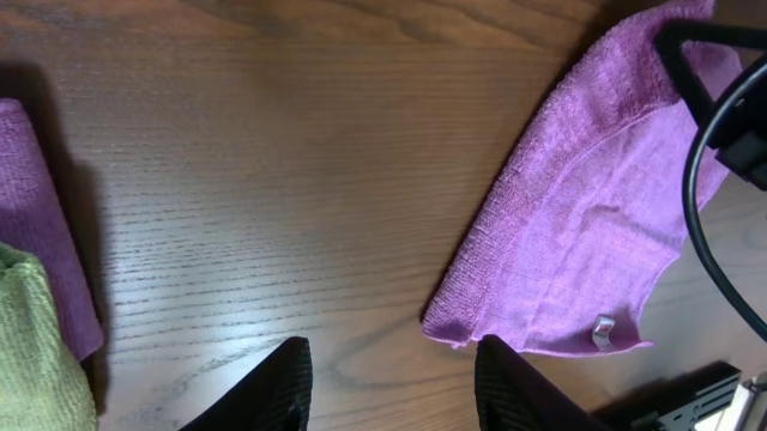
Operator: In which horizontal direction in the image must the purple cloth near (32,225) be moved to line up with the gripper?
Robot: Right.
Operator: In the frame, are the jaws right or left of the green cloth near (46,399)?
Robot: Right.
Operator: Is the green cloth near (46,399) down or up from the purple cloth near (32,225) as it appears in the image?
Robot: Down.
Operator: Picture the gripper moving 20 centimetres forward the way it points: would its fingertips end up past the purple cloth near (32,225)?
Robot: Yes.
